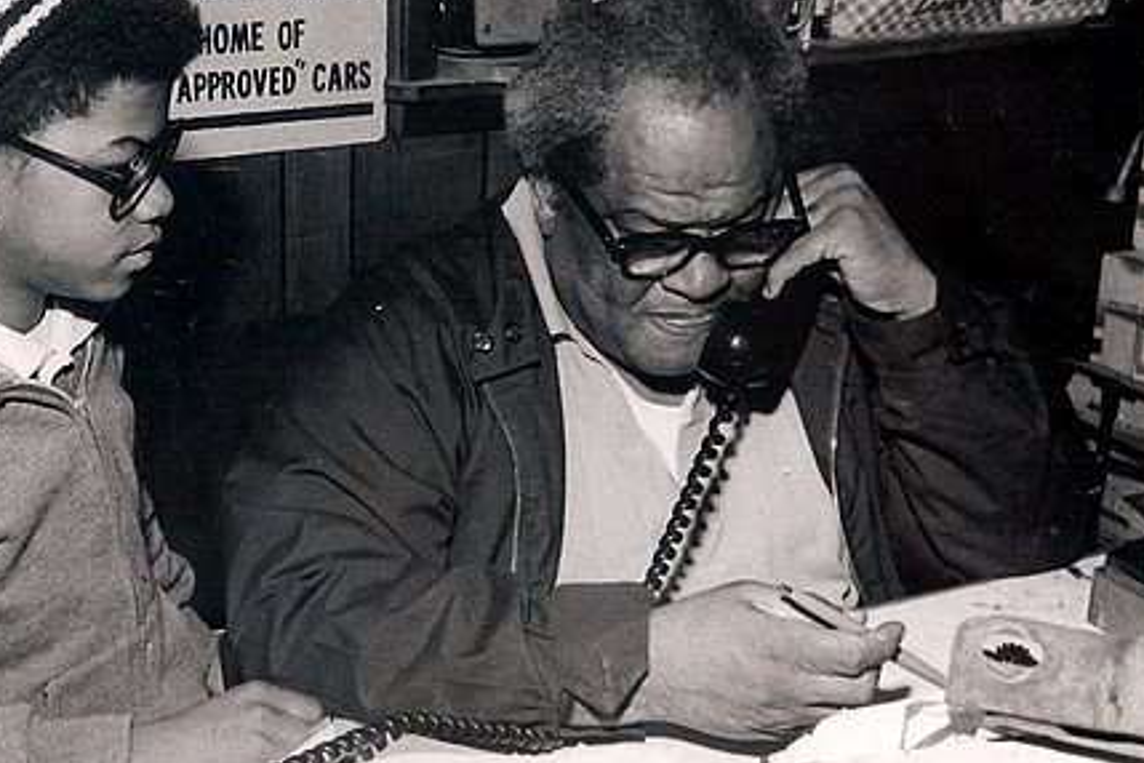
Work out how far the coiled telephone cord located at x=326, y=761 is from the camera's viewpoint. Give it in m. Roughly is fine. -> approximately 1.3 m
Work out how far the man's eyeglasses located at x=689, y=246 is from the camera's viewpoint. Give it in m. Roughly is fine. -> approximately 1.5 m
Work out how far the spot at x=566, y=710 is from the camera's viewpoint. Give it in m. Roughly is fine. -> approximately 1.3 m
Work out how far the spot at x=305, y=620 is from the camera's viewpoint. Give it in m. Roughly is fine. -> approximately 1.4 m
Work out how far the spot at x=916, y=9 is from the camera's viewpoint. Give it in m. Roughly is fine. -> approximately 1.8 m
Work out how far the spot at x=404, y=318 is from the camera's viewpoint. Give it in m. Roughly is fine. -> approximately 1.5 m
